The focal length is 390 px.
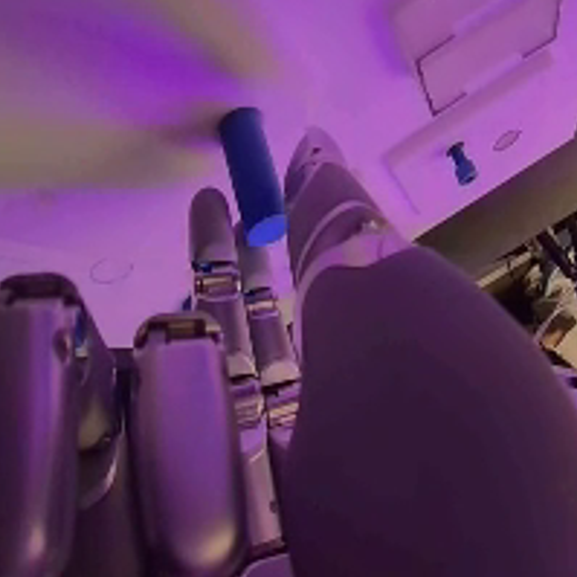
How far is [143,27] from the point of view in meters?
0.104

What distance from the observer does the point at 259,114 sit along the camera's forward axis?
0.136 metres

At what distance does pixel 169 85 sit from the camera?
0.413 ft

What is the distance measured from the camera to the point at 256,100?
147mm

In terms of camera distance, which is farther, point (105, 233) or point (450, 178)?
point (450, 178)

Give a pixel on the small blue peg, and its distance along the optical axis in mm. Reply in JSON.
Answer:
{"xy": [253, 175], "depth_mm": 127}

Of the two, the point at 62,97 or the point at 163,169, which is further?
the point at 163,169

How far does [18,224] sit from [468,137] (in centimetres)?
23.7

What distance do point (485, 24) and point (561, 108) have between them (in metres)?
0.169

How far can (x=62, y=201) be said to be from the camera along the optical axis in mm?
146

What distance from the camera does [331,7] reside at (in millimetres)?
122

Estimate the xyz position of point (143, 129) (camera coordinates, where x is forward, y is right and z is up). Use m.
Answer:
(0.136, -0.054, 0.047)

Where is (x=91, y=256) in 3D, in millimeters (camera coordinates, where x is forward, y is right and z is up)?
(186, -100, 13)

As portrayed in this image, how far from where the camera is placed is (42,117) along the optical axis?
112 mm

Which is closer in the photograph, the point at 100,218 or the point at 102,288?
the point at 100,218

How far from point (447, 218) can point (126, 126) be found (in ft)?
1.054

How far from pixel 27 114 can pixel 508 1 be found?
6.64 inches

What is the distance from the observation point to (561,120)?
24.8 centimetres
